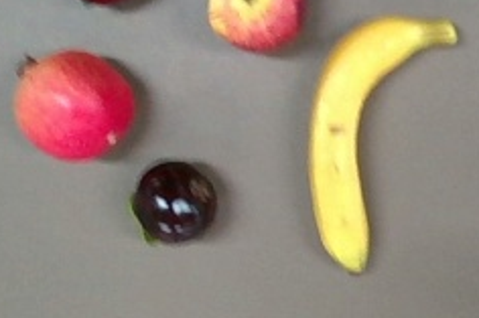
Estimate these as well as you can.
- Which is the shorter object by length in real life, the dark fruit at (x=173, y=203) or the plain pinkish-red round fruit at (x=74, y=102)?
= dark fruit
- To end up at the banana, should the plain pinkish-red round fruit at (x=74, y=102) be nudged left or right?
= right
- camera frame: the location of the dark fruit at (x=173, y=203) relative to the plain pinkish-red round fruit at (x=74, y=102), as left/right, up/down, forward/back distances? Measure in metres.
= right: 0.064, down: 0.070, forward: 0.016
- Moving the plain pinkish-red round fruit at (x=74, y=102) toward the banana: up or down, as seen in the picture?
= up
